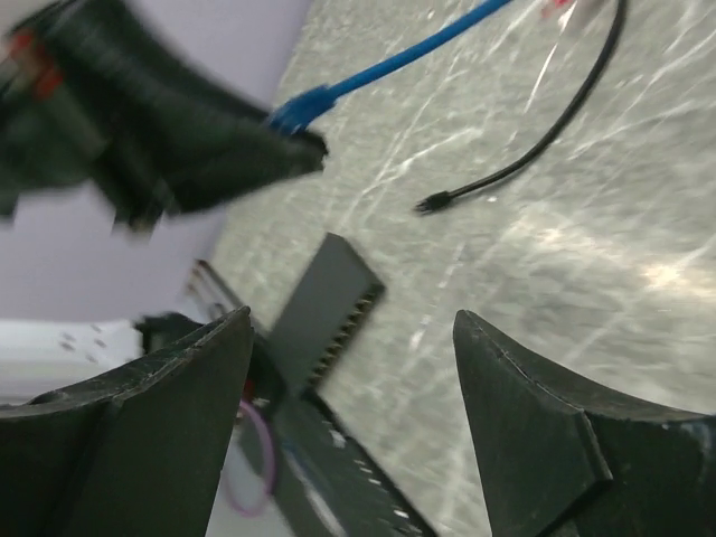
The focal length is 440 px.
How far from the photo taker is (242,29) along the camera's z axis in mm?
718

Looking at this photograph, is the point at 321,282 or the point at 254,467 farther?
the point at 254,467

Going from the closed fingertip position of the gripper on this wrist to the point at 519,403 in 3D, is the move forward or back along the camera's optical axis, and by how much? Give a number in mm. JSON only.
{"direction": "back", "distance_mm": 63}

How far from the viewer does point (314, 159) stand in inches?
8.76

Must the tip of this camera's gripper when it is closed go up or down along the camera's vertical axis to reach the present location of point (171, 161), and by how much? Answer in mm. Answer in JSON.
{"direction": "up", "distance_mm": 70}

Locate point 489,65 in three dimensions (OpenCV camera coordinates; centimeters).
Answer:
(11.6, -18.9, 41.1)

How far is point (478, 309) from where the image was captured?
1.177 feet

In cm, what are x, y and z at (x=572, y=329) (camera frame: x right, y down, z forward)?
(14.1, 4.3, 30.0)

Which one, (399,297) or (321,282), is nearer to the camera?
(399,297)

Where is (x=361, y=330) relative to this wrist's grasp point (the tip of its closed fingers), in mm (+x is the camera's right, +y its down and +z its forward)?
(1, 48, 305)

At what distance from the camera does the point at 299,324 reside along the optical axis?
0.495 meters

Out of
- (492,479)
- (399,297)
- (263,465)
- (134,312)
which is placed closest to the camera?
(492,479)

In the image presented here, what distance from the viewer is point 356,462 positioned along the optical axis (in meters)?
0.415

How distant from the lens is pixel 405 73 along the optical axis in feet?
1.646

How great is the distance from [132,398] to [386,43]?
55.8 cm

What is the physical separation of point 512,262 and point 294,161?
20.2cm

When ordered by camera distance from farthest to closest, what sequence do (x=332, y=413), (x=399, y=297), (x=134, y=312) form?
1. (x=134, y=312)
2. (x=332, y=413)
3. (x=399, y=297)

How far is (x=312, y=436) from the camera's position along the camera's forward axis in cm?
46.7

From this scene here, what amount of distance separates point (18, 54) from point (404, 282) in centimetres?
32.6

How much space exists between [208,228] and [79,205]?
0.204m

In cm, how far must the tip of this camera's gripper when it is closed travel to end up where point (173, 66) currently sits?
15.2

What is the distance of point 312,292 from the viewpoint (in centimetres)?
49.1

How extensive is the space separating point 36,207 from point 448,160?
61.5cm

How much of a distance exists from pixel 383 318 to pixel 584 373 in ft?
0.643

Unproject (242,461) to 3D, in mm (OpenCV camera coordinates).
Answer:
(-157, 246, 551)

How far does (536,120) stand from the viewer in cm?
36.0

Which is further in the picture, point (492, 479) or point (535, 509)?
point (492, 479)
